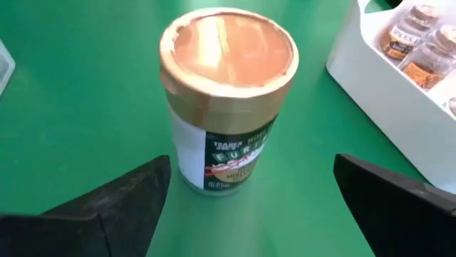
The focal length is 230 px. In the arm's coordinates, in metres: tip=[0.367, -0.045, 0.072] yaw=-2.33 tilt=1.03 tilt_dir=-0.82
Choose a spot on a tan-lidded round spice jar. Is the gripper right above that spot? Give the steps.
Tan-lidded round spice jar: at (227, 93)
Where the gripper would land: (232, 217)
Error right in the picture ≈ -0.015 m
Error up in the picture ≈ 0.007 m
Picture right, in the arm's axes = (cos(yaw), sin(yaw)) = (cos(-2.33), sin(-2.33)) = (-0.688, -0.725)
Picture up, in the arm's axes = (-sin(yaw), cos(yaw)) = (0.725, -0.688)
Move = error right × picture right + error up × picture up = -0.015 × (-0.688, -0.725) + 0.007 × (0.725, -0.688) = (0.015, 0.006) m
Target = tip + move = (0.367, -0.045) + (0.015, 0.006) = (0.382, -0.039) m
Length of the move = √(0.015² + 0.006²) = 0.016 m
Lined up (within 0.02 m)? 0.016 < 0.02, so yes
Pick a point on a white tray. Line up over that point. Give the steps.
White tray: at (399, 100)
Where the gripper would land: (232, 217)
Error right in the picture ≈ 0.135 m
Error up in the picture ≈ 0.086 m
Picture right, in the arm's axes = (cos(yaw), sin(yaw)) = (cos(-2.33), sin(-2.33)) = (-0.688, -0.725)
Picture up, in the arm's axes = (-sin(yaw), cos(yaw)) = (0.725, -0.688)
Move = error right × picture right + error up × picture up = 0.135 × (-0.688, -0.725) + 0.086 × (0.725, -0.688) = (-0.031, -0.157) m
Target = tip + move = (0.367, -0.045) + (-0.031, -0.157) = (0.336, -0.202) m
Length of the move = √((-0.031)² + (-0.157)²) = 0.160 m
Lined up already (within 0.02 m)? 0.160 ≥ 0.02, so no
